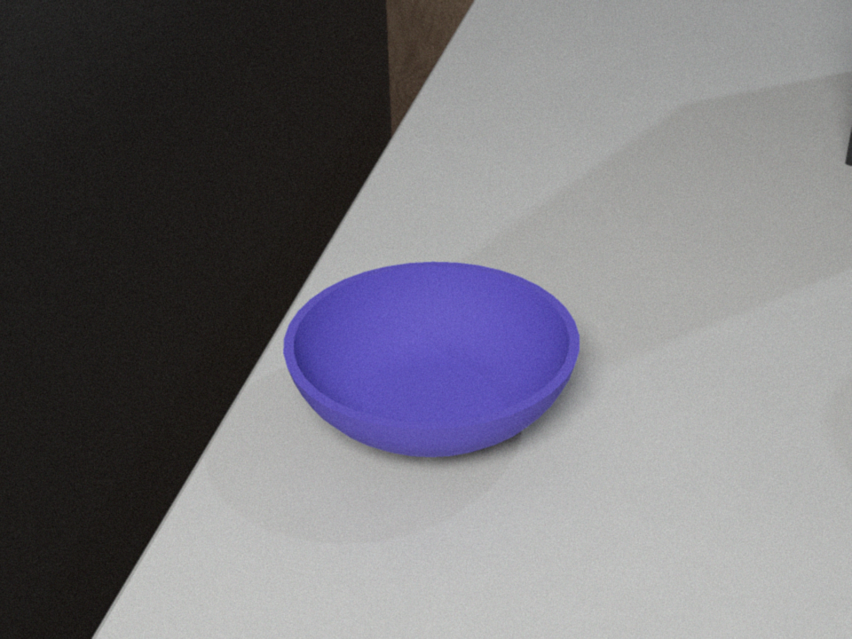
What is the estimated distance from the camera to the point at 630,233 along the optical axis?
458 mm

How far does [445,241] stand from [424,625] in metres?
0.19

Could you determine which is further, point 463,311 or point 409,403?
point 463,311

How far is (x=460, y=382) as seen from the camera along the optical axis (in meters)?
0.38

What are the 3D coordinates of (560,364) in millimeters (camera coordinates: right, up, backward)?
(39, -13, -356)

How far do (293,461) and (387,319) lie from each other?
0.06 m

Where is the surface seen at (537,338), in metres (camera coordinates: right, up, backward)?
(0.034, -0.006, -0.375)

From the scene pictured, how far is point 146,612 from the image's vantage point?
30.5 cm

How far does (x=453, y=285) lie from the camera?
1.285ft

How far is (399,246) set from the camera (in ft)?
1.49

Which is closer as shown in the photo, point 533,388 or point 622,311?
point 533,388

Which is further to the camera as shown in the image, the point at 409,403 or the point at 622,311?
the point at 622,311

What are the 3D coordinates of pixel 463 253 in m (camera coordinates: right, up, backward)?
(0.014, 0.024, -0.448)

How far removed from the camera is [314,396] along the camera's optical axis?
1.097 ft

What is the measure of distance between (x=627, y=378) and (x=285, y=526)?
0.390 ft

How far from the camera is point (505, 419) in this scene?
1.069ft

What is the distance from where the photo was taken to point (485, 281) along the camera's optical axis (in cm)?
38.8

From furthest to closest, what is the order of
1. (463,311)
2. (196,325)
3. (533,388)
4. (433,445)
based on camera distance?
(196,325) → (463,311) → (533,388) → (433,445)

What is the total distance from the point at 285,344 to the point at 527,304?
0.08 m

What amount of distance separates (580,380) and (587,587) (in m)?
0.09

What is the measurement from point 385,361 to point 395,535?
0.241 feet

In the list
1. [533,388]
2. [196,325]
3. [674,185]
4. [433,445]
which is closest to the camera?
[433,445]

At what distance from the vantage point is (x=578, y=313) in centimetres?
41.3
